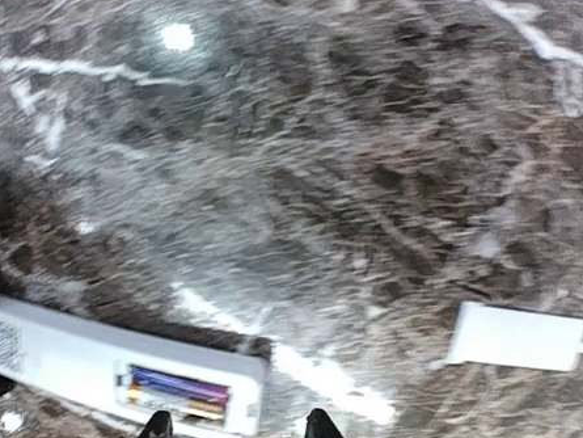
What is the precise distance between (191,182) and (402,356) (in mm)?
113

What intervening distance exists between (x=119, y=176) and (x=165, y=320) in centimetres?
6.6

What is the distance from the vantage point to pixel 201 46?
6.77 inches

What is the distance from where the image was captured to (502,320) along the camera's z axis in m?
0.17

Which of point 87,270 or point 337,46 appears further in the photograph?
point 87,270

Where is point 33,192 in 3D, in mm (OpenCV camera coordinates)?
(-123, -12, 190)

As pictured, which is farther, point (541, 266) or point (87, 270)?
point (87, 270)

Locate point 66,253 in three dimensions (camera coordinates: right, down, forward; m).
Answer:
(-0.105, 0.017, 0.191)

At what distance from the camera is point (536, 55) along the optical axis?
156mm

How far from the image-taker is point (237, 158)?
176 mm

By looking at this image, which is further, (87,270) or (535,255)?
(87,270)

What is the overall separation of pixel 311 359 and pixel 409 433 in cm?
5.8

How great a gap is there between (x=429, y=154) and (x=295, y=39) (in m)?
0.07

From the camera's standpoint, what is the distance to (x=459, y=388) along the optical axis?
0.18m

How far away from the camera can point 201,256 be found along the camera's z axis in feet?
0.60

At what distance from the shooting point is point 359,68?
16.6 centimetres

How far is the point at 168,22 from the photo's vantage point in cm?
17.2

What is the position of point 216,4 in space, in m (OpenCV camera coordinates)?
(-0.029, -0.089, 0.169)

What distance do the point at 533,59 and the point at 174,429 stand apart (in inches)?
8.35

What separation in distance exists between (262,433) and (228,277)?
0.249ft

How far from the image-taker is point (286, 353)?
183 mm
